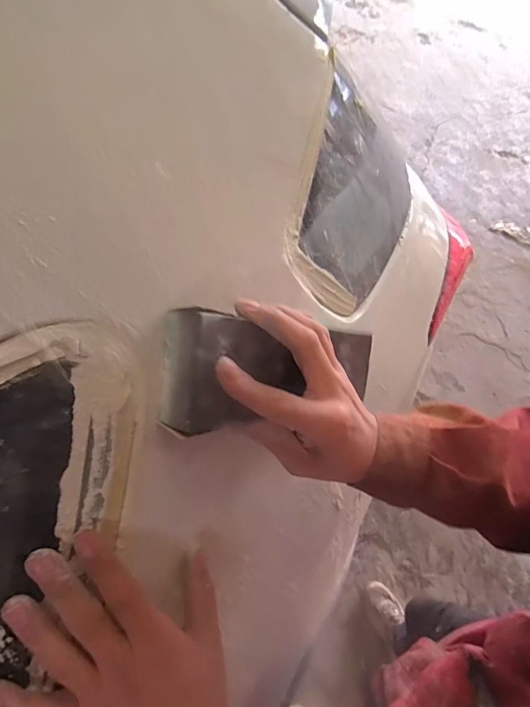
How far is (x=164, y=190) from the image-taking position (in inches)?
10.00

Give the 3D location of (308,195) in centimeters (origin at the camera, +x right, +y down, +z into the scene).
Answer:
(3.7, -13.4, 37.3)

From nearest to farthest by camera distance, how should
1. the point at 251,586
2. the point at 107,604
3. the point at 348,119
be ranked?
the point at 107,604, the point at 251,586, the point at 348,119

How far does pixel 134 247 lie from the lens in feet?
0.793

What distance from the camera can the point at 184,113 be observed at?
267 mm

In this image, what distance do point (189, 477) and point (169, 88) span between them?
0.247 meters

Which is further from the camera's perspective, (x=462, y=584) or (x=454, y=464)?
(x=462, y=584)

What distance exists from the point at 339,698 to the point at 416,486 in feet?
3.855

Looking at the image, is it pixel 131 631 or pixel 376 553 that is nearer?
pixel 131 631

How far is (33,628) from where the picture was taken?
0.220 meters

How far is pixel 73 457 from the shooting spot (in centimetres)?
23.4

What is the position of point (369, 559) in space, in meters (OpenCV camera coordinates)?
(0.353, 0.698, 1.437)

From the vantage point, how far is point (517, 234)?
2.523 metres

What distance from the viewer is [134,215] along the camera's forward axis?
24.0cm

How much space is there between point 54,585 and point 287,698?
52.1 cm

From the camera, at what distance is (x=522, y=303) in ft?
7.072

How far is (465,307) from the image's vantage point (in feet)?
7.086

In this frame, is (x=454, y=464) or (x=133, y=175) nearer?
(x=133, y=175)

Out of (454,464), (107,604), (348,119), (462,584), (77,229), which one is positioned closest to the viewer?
(77,229)

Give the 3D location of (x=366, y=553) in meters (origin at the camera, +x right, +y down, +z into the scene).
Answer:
(0.345, 0.679, 1.443)

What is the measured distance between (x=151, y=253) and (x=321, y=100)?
227 mm

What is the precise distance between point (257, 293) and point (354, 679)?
1311mm

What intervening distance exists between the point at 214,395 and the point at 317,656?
4.138ft
